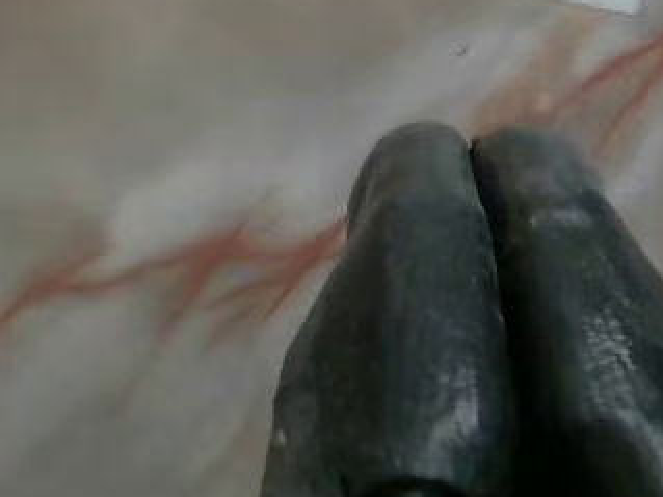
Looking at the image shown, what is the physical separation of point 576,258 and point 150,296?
0.297ft

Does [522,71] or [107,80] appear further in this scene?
[522,71]

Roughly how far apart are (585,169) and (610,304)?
0.024m

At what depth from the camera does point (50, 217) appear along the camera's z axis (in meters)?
0.126

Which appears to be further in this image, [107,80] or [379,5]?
[379,5]

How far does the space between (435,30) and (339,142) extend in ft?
0.091

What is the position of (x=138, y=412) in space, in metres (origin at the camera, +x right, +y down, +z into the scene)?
(-0.033, 0.028, 0.151)

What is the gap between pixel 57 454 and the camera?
145mm

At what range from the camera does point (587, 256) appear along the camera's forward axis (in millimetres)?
67

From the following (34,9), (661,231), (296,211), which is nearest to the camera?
(34,9)

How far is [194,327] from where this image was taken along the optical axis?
0.151 meters

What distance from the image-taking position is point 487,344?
0.201ft

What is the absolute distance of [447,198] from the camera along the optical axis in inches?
2.88

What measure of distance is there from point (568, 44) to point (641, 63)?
28 mm

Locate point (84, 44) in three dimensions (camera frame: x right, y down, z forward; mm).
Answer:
(-35, -29, 117)

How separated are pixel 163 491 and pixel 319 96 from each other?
7.8cm

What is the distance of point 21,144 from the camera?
119mm

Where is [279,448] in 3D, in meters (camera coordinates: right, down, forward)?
(-0.004, 0.014, 0.063)

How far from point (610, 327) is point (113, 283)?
9.3cm

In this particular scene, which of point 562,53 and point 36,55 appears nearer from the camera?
point 36,55

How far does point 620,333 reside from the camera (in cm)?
6.2

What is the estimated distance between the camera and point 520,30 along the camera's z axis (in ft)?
0.541

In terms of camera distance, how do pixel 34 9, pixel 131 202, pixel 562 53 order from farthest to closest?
pixel 562 53
pixel 131 202
pixel 34 9
